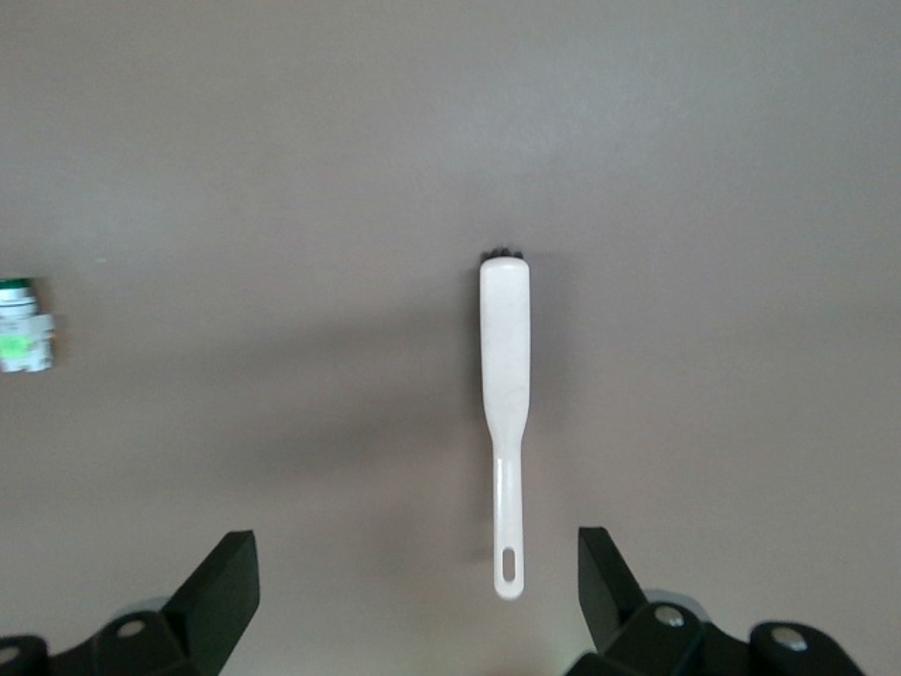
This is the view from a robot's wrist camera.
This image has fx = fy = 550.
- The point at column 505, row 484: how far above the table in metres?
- 0.027 m
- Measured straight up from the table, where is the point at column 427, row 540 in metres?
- 0.000 m
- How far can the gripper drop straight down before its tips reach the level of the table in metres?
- 0.323 m
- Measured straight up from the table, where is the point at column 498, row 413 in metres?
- 0.035 m
